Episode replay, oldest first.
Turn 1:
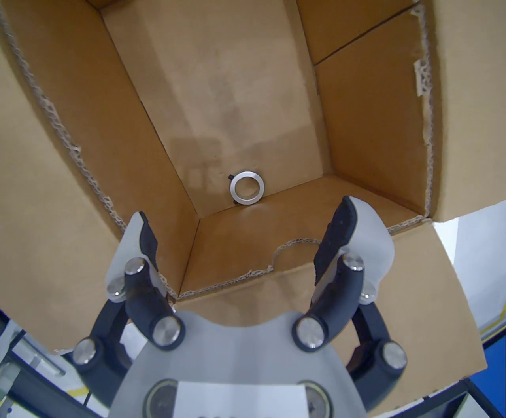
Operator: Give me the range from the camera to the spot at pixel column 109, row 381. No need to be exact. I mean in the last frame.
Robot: I'd estimate 6 centimetres.
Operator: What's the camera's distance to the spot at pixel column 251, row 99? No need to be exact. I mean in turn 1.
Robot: About 24 centimetres.
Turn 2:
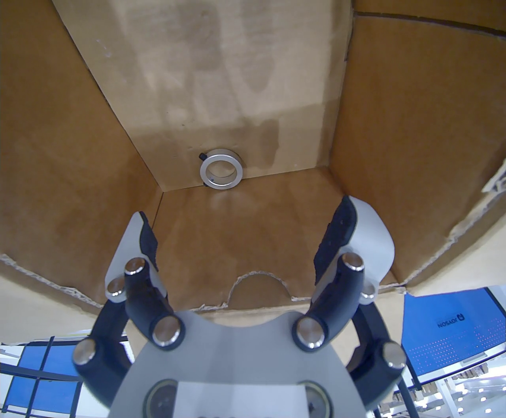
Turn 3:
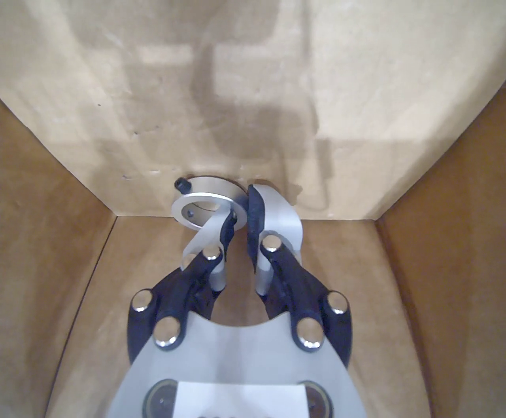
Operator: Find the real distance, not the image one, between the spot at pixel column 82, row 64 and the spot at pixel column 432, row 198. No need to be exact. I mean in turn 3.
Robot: Looks like 18 centimetres.
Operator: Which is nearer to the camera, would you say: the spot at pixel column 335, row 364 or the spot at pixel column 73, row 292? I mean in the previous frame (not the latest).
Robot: The spot at pixel column 335, row 364 sits closer.
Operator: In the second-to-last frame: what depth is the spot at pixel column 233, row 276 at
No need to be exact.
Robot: The camera is 17 centimetres from the spot at pixel column 233, row 276.
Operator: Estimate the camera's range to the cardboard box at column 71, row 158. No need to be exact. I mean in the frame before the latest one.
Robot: It's roughly 13 centimetres from the lens.
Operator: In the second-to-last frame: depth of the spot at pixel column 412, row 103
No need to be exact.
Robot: 10 centimetres from the camera.
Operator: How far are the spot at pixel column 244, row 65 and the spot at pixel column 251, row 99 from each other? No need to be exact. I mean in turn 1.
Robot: About 4 centimetres.
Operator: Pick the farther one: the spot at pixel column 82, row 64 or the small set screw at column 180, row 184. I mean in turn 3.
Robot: Probably the small set screw at column 180, row 184.
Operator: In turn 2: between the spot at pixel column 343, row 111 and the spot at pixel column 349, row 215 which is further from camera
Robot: The spot at pixel column 343, row 111 is further.
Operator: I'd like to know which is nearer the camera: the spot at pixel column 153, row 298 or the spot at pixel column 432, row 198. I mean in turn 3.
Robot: Pretty sure it's the spot at pixel column 153, row 298.
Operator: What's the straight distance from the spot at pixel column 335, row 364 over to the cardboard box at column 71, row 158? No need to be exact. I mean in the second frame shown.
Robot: Estimated: 18 centimetres.
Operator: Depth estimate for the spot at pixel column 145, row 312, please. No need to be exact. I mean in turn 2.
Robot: About 7 centimetres from the camera.
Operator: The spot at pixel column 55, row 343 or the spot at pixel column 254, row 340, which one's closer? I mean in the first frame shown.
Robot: The spot at pixel column 254, row 340 is the nearer one.
